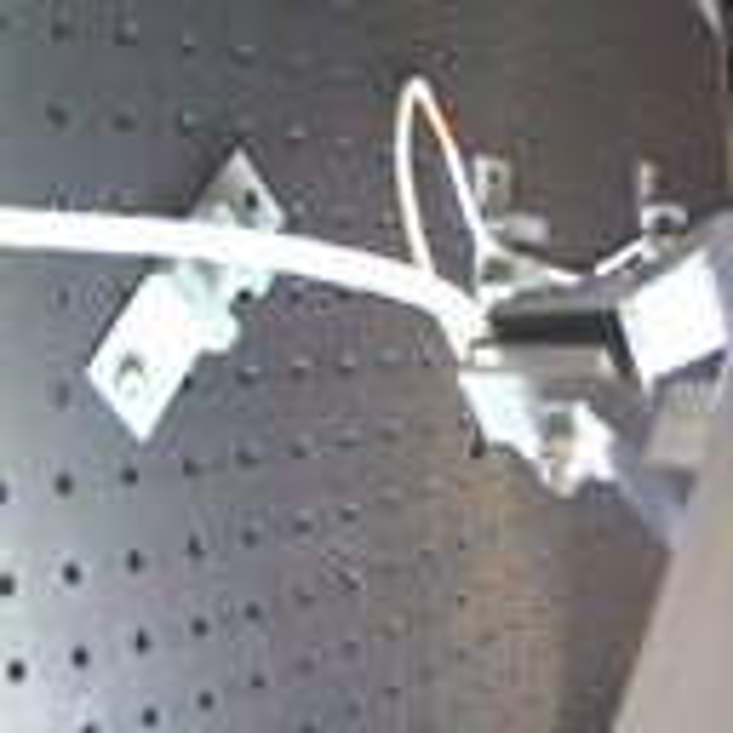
**Question:** What distance is the fixture near (180,283) from the camera at, in cm? Format: JSON
**Answer:** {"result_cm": 19.3}

